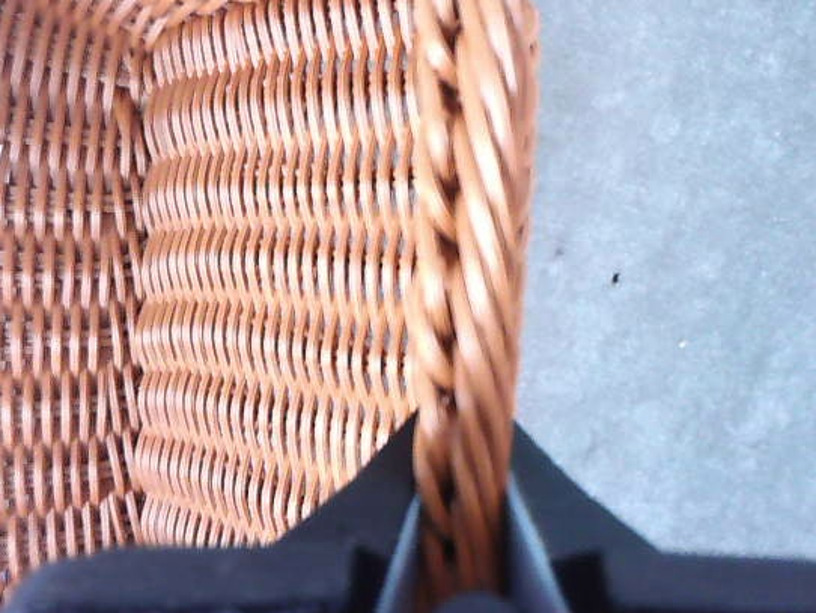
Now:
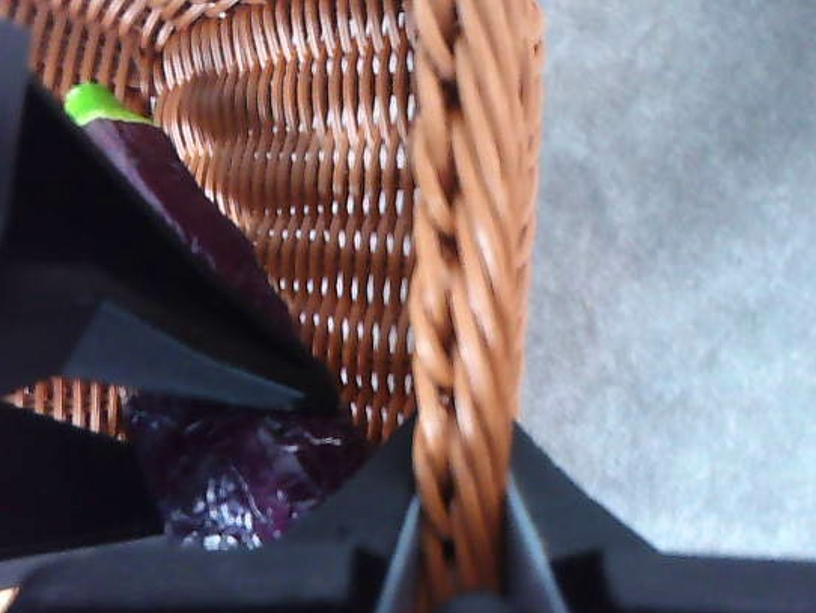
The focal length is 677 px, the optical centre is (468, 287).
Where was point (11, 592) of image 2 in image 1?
on the gripper
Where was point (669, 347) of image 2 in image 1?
hidden
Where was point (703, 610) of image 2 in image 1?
on the gripper
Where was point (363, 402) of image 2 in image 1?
hidden
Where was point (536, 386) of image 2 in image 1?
hidden
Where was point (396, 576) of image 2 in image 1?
on the gripper
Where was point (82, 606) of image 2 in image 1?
on the gripper
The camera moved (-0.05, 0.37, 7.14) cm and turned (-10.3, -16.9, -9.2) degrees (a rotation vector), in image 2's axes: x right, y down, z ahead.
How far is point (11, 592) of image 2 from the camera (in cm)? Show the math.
Match in image 1: it moves with the camera, so can't triangulate
Estimated depth ≈ 5.3 cm
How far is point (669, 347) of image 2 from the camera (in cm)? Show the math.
Match in image 1: hidden, so can't triangulate
Estimated depth ≈ 19.9 cm
